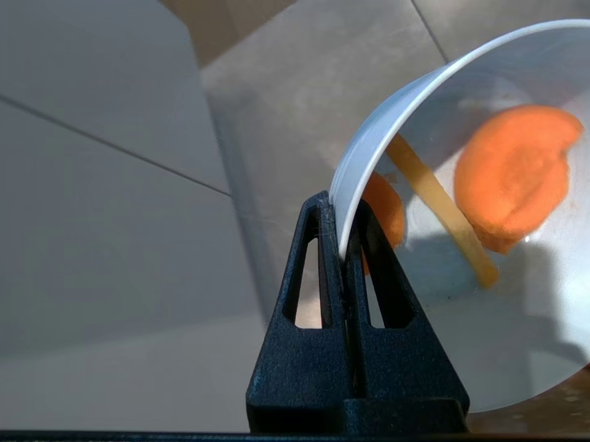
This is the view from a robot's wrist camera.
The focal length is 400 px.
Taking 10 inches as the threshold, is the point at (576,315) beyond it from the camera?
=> No.
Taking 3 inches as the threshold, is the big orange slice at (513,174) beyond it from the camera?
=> Yes.
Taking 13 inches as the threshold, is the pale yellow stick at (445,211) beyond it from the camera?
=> No.
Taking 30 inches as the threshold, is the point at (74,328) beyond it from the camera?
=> No.
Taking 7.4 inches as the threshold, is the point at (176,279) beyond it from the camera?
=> Yes.
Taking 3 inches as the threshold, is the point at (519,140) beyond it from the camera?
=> Yes.
